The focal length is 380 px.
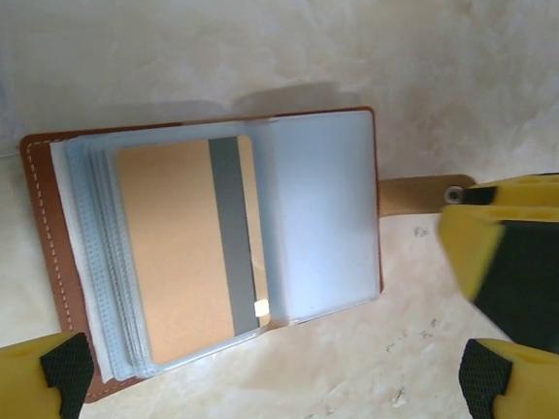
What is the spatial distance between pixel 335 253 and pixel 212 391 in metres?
0.088

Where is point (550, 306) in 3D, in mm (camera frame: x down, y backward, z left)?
(34, -131, -93)

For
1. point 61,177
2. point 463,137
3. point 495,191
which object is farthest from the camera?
point 463,137

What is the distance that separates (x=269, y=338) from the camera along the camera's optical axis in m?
0.194

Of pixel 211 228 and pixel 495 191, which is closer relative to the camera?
pixel 211 228

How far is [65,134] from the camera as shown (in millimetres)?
135

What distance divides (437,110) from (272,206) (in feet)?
0.475

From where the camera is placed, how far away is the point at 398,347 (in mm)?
250

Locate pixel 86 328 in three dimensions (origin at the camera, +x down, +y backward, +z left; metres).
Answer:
(0.044, -0.140, 0.072)

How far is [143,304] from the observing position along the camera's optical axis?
14.5cm

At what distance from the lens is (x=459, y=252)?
6.14 inches

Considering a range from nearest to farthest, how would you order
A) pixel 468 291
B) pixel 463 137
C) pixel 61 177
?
pixel 61 177, pixel 468 291, pixel 463 137

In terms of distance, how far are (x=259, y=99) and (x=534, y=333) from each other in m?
0.145

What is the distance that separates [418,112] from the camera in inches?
9.41

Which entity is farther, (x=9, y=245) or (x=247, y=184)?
(x=247, y=184)

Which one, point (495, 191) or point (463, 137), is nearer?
point (495, 191)

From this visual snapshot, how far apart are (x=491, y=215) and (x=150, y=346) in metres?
0.144

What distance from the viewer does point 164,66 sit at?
15.4 centimetres

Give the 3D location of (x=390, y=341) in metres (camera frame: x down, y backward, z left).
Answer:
(0.085, -0.245, -0.072)

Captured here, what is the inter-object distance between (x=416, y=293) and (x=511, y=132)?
0.508 ft

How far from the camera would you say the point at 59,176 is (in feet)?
0.421

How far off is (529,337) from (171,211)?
141mm

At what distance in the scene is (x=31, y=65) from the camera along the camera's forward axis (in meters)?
0.129
